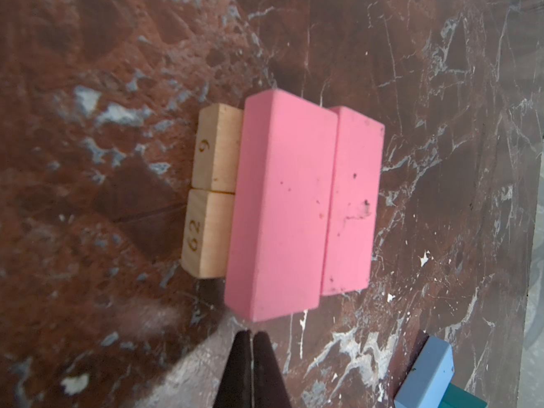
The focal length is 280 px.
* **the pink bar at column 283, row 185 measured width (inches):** 1.2
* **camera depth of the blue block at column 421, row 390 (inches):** 7.5
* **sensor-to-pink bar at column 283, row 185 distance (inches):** 3.1
